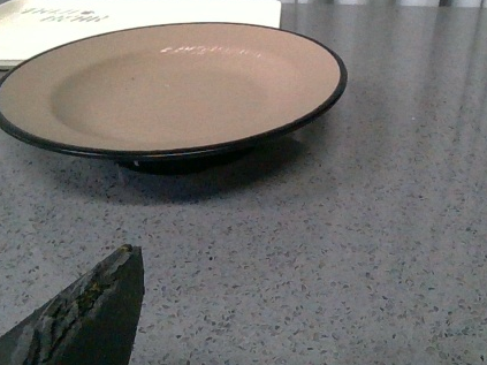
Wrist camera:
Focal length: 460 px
What distance along the pointing axis separates the jaws from the plate at x=170, y=92? Use a full sentence. Answer: The gripper's remaining advance to be level with the plate at x=170, y=92 is 0.252 meters.
Measure the sideways offset of the plate at x=170, y=92 from the jaws. Use a full sentence. Answer: With respect to the gripper tips, the lateral displacement of the plate at x=170, y=92 is 0.094 meters to the left.
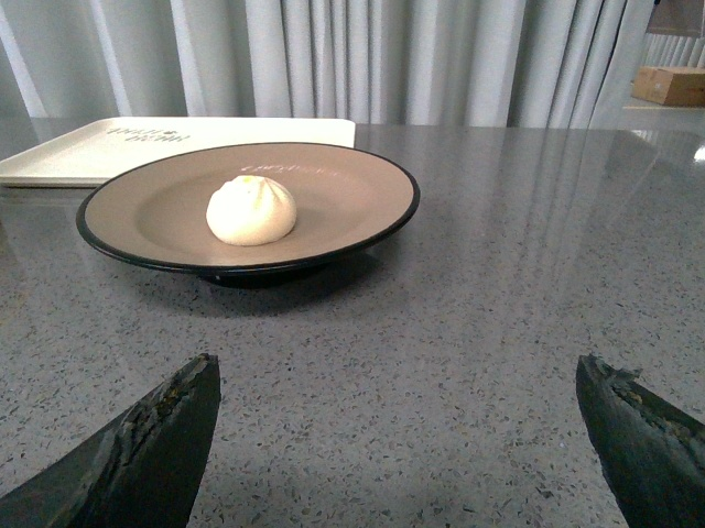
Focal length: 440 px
What distance along the pointing axis separates the jaws from the plate at x=356, y=197? Use a full sentence. Answer: The gripper's remaining advance to be level with the plate at x=356, y=197 is 0.247 meters.
Measure the sideways offset of the plate at x=356, y=197 from the jaws. Use a full sentence. Answer: With respect to the gripper tips, the lateral displacement of the plate at x=356, y=197 is 0.006 meters to the left.
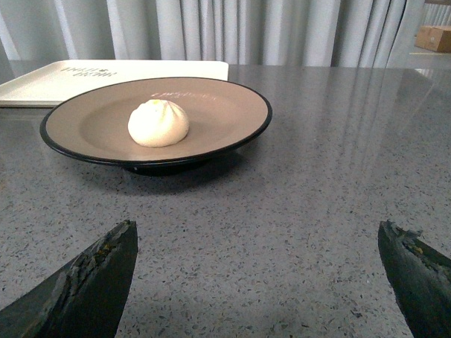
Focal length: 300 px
What distance along the pointing axis separates the jaws from the plate at x=85, y=129? Use a full sentence. Answer: The gripper's remaining advance to be level with the plate at x=85, y=129 is 0.202 meters.
Measure the sideways offset of the plate at x=85, y=129 from the jaws. Use a full sentence. Answer: With respect to the gripper tips, the lateral displacement of the plate at x=85, y=129 is 0.153 meters to the left.
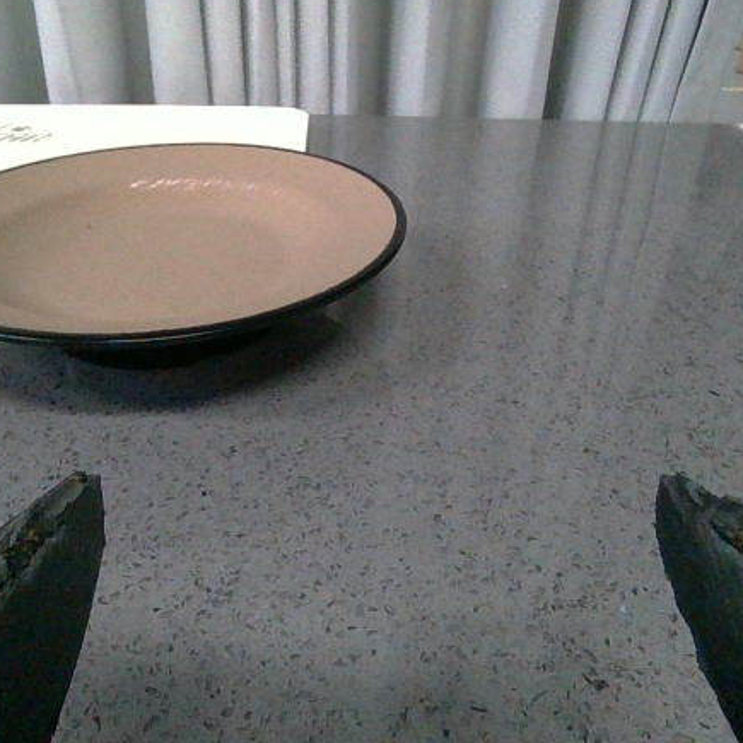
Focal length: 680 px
What distance along the pointing axis separates the jaws from the plate at x=122, y=248? Use a full sentence. Answer: The gripper's remaining advance to be level with the plate at x=122, y=248 is 0.250 meters.
Measure the sideways offset of the plate at x=122, y=248 from the jaws. Use a full sentence. Answer: With respect to the gripper tips, the lateral displacement of the plate at x=122, y=248 is 0.105 meters to the left.
